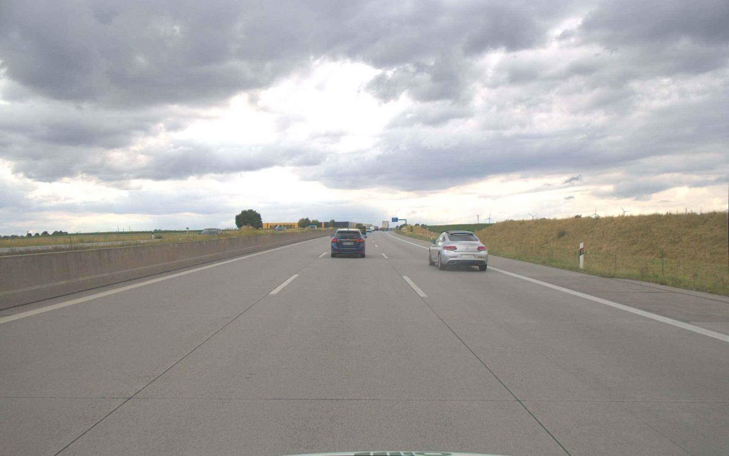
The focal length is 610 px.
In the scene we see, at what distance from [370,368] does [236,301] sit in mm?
6686

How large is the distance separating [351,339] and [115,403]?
3754 mm

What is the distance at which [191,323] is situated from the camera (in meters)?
9.76

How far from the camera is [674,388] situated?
6023 mm

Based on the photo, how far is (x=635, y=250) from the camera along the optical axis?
5993 cm

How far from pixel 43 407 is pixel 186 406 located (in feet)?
3.88

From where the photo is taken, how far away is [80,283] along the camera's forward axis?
1405 centimetres

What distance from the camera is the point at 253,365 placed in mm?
6863

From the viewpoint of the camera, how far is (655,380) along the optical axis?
6.34 metres

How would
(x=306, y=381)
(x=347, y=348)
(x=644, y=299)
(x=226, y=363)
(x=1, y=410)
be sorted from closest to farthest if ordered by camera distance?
(x=1, y=410) < (x=306, y=381) < (x=226, y=363) < (x=347, y=348) < (x=644, y=299)

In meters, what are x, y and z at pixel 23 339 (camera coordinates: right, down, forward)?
(-4.75, 1.50, 8.40)

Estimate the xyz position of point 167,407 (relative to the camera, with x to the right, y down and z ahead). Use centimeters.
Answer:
(-172, 148, 520)

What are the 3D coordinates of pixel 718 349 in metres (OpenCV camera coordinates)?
(4.58, 1.57, 8.08)

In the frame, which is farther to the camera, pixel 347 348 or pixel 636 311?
pixel 636 311

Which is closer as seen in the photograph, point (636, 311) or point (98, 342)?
point (98, 342)

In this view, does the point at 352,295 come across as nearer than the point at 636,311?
No

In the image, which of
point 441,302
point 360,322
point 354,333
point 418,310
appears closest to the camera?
point 354,333

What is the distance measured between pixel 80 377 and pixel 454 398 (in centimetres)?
382

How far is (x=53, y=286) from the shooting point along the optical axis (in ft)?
42.0

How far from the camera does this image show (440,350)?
25.5 feet

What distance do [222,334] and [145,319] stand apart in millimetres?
2136

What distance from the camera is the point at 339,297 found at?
13534mm

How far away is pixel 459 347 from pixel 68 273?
31.9ft
